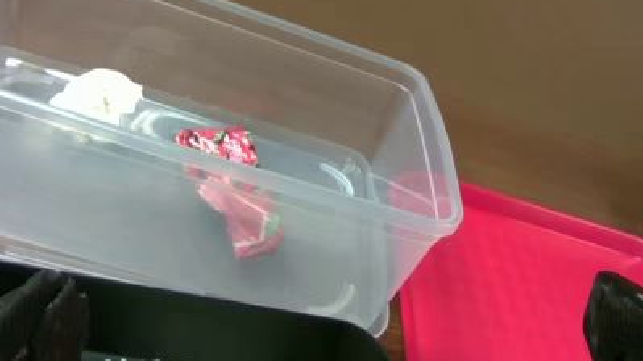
### What's the approach-axis offset to the red wrapper at x=232, y=199 from the fingertips? Round it.
13cm.

### What's the approach-axis offset to the red tray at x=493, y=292 from the fingertips? Round it.
21cm.

### To get my fingers lined up with the red wrapper at x=232, y=199, which way and how far do I move sideways? Round it.
Left: 5cm.

### I need to line up with the red tray. How far sideways? Round it.
Right: 11cm.

